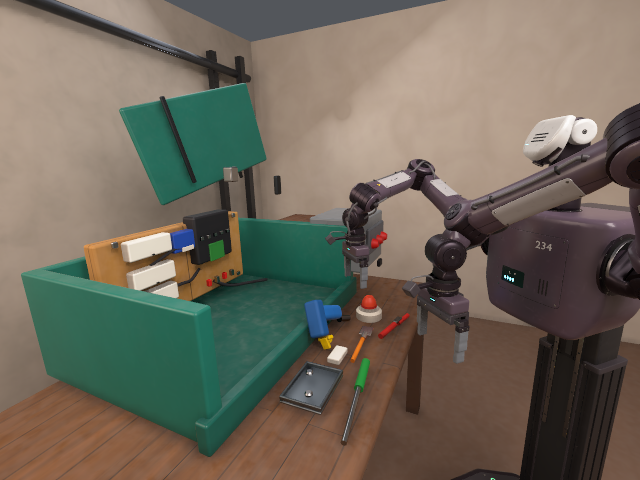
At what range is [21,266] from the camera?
1.77 metres

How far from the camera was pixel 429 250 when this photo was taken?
2.230 feet

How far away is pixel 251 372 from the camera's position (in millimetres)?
934

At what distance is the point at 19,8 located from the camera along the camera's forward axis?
167.8 centimetres

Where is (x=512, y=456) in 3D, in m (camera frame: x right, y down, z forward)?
(0.949, 1.067, 1.624)

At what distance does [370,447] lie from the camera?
79.6cm

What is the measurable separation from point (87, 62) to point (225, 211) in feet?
4.64

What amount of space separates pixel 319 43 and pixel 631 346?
3.56 meters

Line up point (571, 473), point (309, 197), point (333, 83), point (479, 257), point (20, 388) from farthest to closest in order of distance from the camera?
point (309, 197)
point (333, 83)
point (479, 257)
point (20, 388)
point (571, 473)

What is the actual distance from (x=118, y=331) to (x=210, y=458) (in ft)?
1.27

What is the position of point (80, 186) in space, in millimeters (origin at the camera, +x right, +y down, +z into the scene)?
(-1455, -325, 2002)

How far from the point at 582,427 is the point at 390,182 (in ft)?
2.81

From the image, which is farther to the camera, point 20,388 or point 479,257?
point 479,257

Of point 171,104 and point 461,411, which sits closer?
point 171,104

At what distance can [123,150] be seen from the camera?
222.5 cm

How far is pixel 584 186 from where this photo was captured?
0.49 metres

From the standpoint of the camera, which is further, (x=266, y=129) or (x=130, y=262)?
(x=266, y=129)

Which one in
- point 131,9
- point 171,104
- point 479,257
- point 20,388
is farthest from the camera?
point 479,257

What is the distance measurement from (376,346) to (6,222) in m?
1.95

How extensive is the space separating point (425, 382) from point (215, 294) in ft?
4.88

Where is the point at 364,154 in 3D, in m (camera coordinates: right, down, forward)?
(0.417, -0.801, 3.088)

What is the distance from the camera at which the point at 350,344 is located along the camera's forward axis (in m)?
1.22

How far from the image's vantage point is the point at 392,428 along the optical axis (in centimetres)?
181.1
